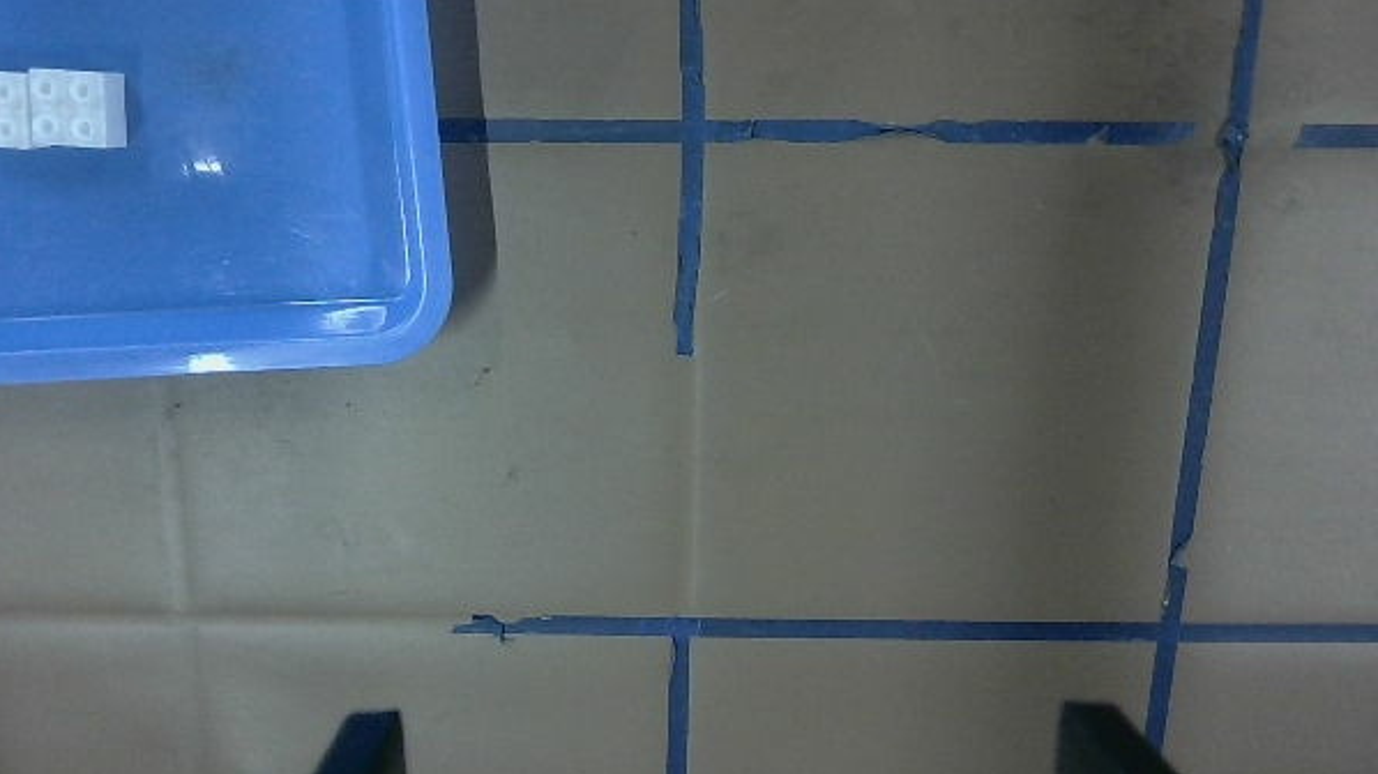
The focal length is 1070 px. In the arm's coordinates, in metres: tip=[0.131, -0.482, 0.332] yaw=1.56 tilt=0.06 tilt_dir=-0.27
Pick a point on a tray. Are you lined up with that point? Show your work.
Tray: at (250, 254)
Where the gripper would land: (683, 348)
Offset right in the image ≈ -0.197 m
Offset up in the image ≈ 0.047 m
Image right, in the arm's axes = (cos(yaw), sin(yaw)) = (cos(1.56), sin(1.56)) = (0.011, 1.000)
Image up, in the arm's axes = (-sin(yaw), cos(yaw)) = (-1.000, 0.011)
Move = offset right · image right + offset up · image up = -0.197 · (0.011, 1.000) + 0.047 · (-1.000, 0.011) = (-0.049, -0.196) m
New position = tip + move = (0.131, -0.482) + (-0.049, -0.196) = (0.082, -0.678) m
Length of the move = √((-0.049)² + (-0.196)²) = 0.202 m
Lined up (within 0.02 m)? 0.202 ≥ 0.02, so no
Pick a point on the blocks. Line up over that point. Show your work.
Blocks: at (38, 109)
Where the gripper would land: (683, 348)
Offset right in the image ≈ -0.273 m
Offset up in the image ≈ 0.113 m
Image right, in the arm's axes = (cos(yaw), sin(yaw)) = (cos(1.56), sin(1.56)) = (0.011, 1.000)
Image up, in the arm's axes = (-sin(yaw), cos(yaw)) = (-1.000, 0.011)
Move = offset right · image right + offset up · image up = -0.273 · (0.011, 1.000) + 0.113 · (-1.000, 0.011) = (-0.116, -0.272) m
New position = tip + move = (0.131, -0.482) + (-0.116, -0.272) = (0.015, -0.754) m
Length of the move = √((-0.116)² + (-0.272)²) = 0.296 m
Lined up to begin with (within 0.02 m)? 0.296 ≥ 0.02, so no
